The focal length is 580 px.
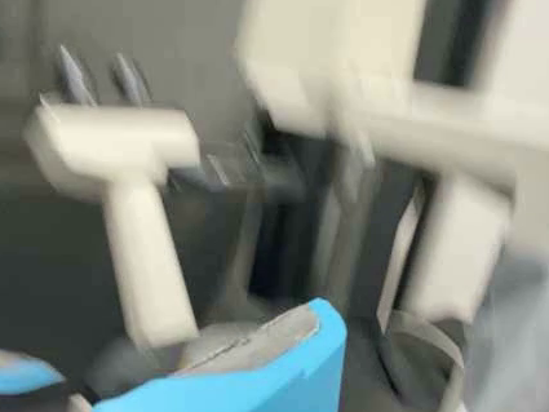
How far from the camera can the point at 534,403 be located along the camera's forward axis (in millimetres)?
206

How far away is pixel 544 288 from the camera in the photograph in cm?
21.4

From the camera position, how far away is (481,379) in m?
0.225

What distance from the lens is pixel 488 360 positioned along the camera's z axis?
22.5 centimetres

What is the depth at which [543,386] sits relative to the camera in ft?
0.671

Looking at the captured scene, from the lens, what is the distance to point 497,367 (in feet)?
0.714

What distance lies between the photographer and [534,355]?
0.681ft

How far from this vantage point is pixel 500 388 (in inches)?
8.39

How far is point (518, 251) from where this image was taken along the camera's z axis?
23.1 cm
